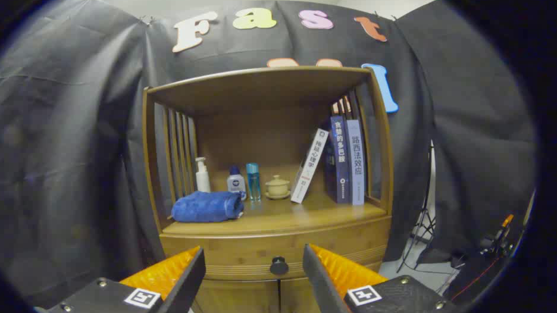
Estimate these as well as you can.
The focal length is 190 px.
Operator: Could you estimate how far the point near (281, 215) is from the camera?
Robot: ~46.5 centimetres
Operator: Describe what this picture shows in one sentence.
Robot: A gripper with orange-lined fingers faces a wooden cabinet whose open shelf holds books, bottles, a small lidded pot and a blue cloth, with black fabric hung behind it and colorful letters above.
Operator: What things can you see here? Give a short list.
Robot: A wooden cabinet, books, bottles, a small lidded pot, a blue cloth, colorful letters, black fabric and two gripper fingers.
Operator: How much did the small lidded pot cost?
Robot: Can't tell from the photo.
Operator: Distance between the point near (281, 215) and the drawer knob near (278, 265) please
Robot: ~16.4 centimetres
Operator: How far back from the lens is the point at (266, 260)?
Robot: ~35.1 centimetres
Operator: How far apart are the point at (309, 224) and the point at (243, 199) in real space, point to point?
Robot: ~31.2 centimetres
